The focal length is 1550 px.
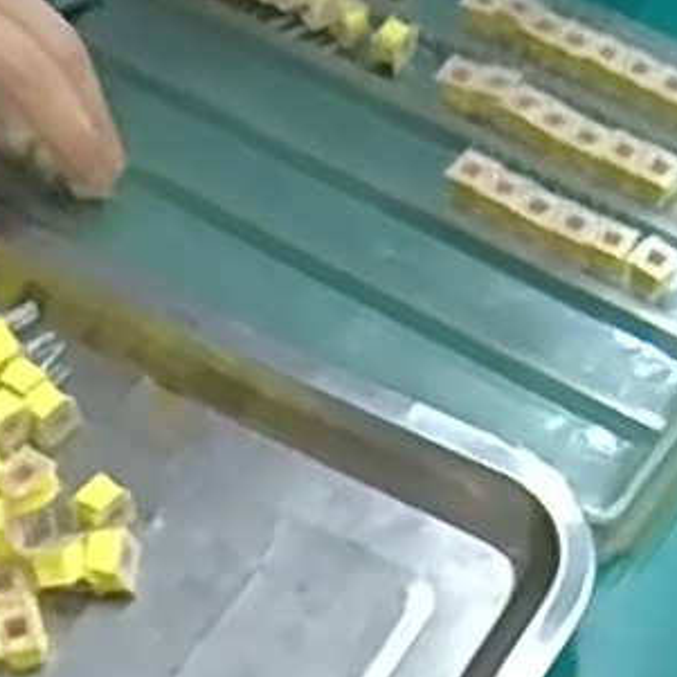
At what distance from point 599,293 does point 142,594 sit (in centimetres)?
18.2

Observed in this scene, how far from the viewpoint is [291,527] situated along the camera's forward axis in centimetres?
45.6

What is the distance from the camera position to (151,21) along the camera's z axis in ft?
2.037

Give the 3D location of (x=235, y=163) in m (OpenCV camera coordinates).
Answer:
(-0.036, -0.062, 0.560)

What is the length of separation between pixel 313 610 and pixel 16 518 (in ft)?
0.289

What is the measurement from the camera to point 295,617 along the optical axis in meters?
0.438

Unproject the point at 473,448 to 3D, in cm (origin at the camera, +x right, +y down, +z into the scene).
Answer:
(3.9, 3.1, 44.0)

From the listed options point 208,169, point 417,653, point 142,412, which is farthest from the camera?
point 208,169

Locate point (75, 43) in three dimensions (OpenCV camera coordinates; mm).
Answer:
(-81, -90, 495)

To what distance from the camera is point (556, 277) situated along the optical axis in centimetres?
52.3

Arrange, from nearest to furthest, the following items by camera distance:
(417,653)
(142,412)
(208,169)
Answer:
(417,653) < (142,412) < (208,169)

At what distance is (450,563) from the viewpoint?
1.444 ft

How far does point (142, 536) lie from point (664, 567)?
0.154 metres

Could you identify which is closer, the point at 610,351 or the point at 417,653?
the point at 417,653

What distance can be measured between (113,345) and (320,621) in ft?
0.422

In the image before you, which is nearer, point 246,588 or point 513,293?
point 246,588

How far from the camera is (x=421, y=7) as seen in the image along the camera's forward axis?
0.593 meters

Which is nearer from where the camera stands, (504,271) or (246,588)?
(246,588)

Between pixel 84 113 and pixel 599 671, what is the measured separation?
0.234m

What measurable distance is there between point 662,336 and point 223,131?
0.577 feet

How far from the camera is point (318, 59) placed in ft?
1.940

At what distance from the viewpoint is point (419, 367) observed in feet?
1.665

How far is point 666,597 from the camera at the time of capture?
0.441 meters
